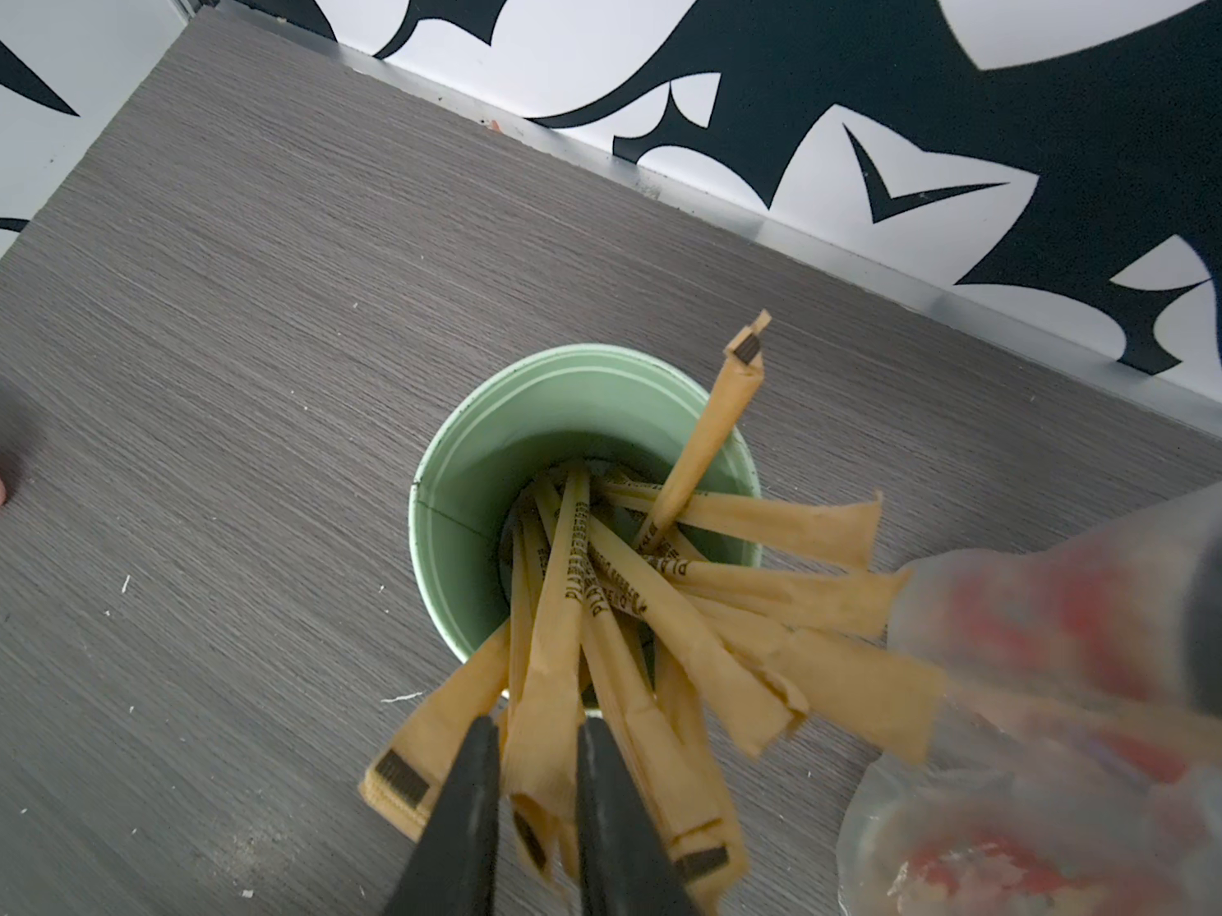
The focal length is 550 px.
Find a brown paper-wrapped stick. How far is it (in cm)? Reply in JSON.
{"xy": [403, 780], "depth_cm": 10.8}
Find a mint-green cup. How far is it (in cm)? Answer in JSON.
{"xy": [584, 400], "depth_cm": 20.4}
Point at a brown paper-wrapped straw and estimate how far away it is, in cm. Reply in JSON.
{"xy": [753, 715], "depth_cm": 9.7}
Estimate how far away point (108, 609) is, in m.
0.332
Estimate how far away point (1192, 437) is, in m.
0.305
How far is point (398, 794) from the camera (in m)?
0.106
